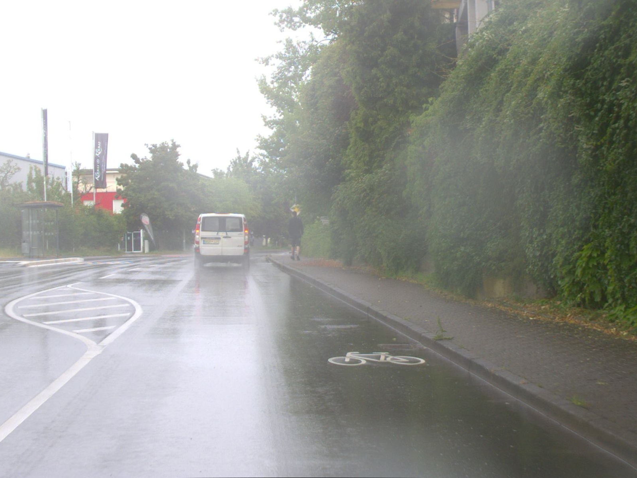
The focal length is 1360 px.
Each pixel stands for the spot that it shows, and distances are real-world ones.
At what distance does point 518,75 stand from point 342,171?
1954 cm

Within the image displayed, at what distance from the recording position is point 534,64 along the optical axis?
17.5m

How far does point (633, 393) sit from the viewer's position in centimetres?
1047

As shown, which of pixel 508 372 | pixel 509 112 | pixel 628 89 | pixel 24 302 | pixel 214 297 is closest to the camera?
pixel 508 372

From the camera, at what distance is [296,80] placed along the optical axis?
58.1 m

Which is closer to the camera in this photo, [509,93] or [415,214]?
[509,93]

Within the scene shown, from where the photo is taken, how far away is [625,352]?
43.0ft

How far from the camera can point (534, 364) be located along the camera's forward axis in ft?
41.2

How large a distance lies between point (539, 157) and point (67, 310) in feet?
27.0

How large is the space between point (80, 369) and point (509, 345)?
4.45 metres

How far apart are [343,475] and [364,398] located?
24995 millimetres

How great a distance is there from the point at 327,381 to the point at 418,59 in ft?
32.7

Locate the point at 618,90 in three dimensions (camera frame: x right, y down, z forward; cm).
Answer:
(309, -152, 1409)

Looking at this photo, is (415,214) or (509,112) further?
(415,214)

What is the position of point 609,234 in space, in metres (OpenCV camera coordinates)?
(3.41, -0.05, 16.07)

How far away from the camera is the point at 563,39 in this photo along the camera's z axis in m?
16.8

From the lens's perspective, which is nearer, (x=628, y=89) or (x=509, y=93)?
(x=628, y=89)

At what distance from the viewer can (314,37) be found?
57970mm

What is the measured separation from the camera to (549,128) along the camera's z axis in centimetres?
1708

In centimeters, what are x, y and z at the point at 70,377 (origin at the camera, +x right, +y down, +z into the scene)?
(-230, 128, 1260)

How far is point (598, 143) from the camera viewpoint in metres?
14.5

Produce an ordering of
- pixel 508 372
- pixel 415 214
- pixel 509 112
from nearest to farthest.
pixel 508 372
pixel 509 112
pixel 415 214

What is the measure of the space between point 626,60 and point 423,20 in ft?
64.5
